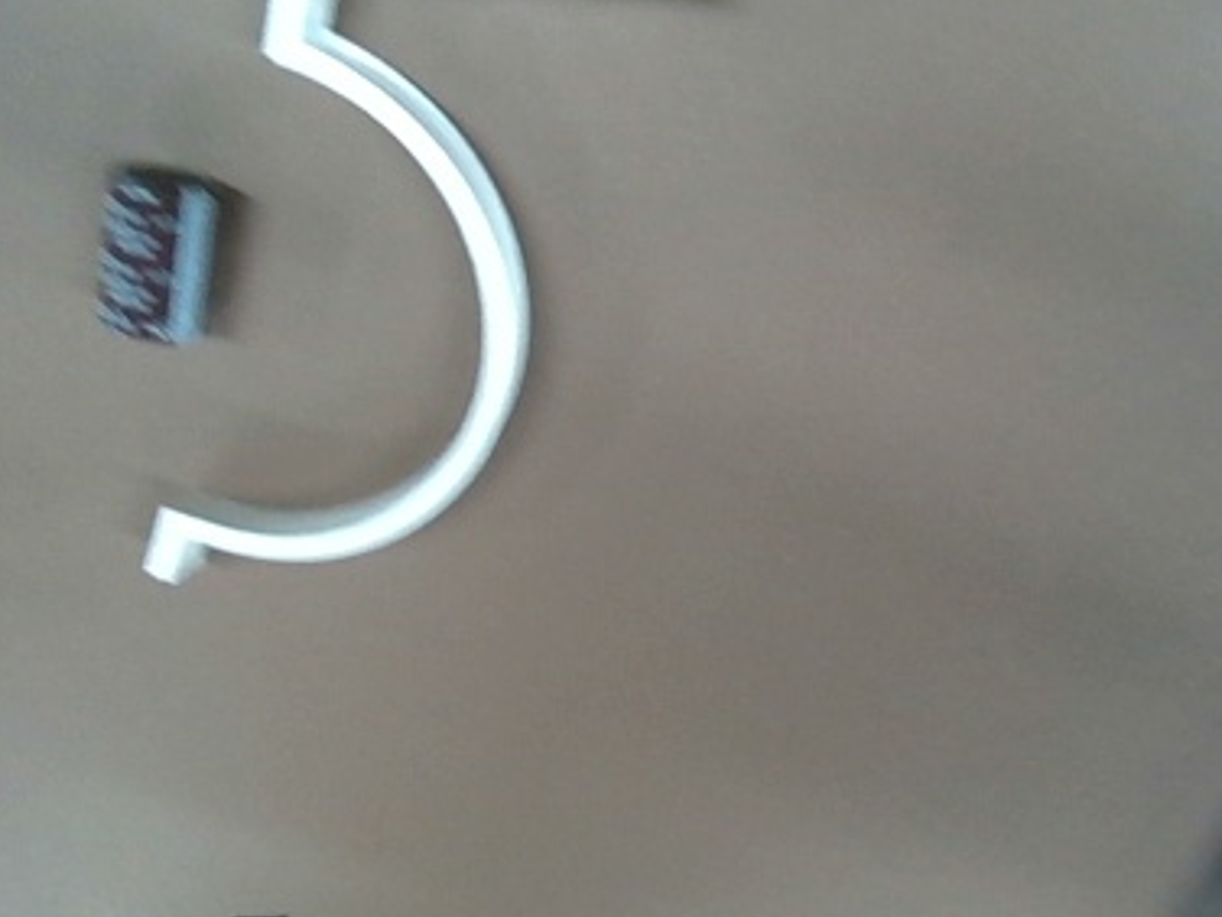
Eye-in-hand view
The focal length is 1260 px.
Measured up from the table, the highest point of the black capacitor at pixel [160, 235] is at 1.1 inches.
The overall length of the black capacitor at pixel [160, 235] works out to 1.9 inches.
